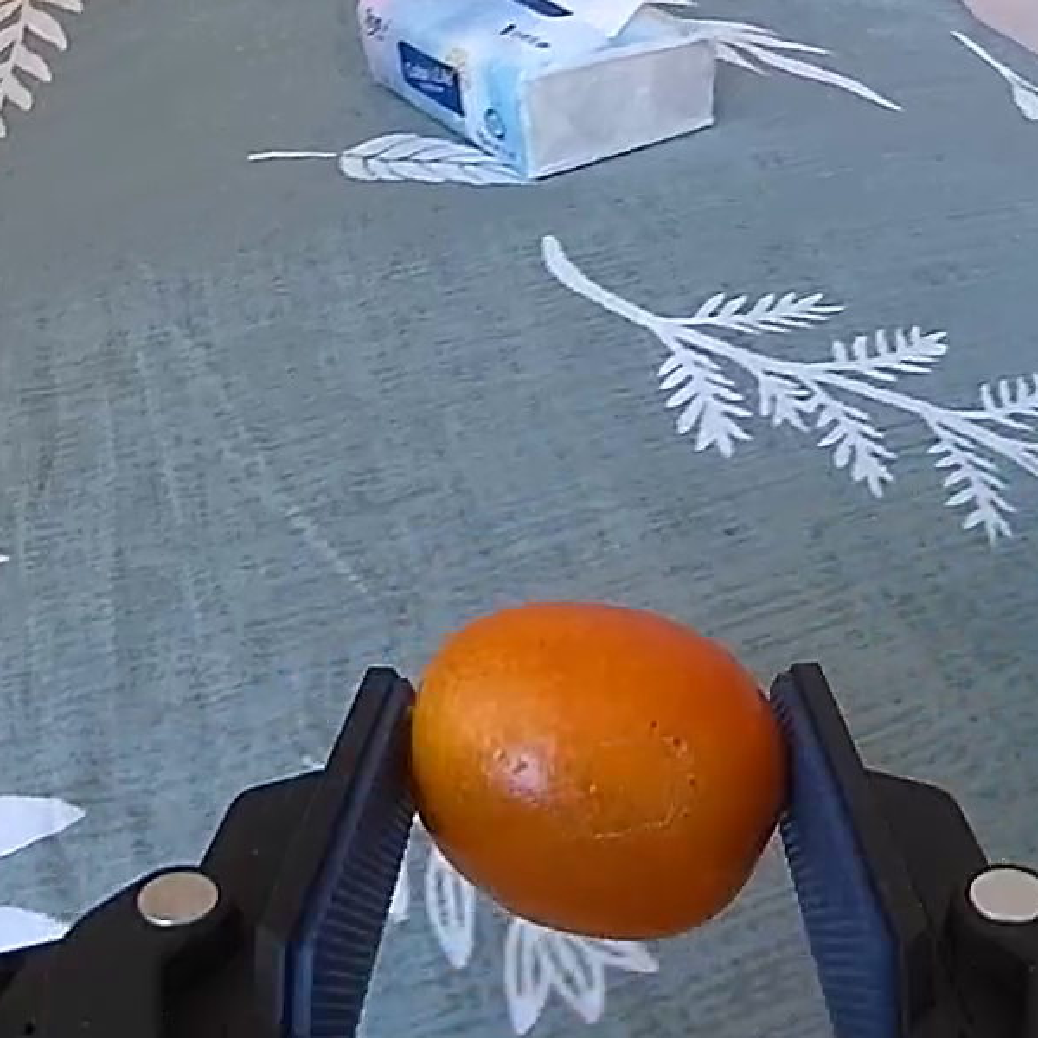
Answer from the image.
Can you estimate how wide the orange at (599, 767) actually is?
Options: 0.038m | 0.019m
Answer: 0.038m
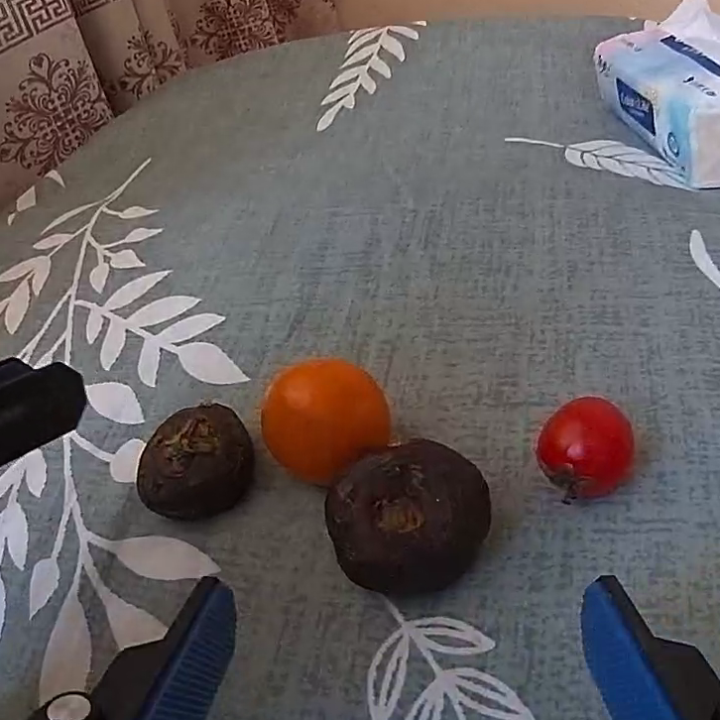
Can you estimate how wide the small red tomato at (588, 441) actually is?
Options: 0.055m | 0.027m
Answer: 0.027m
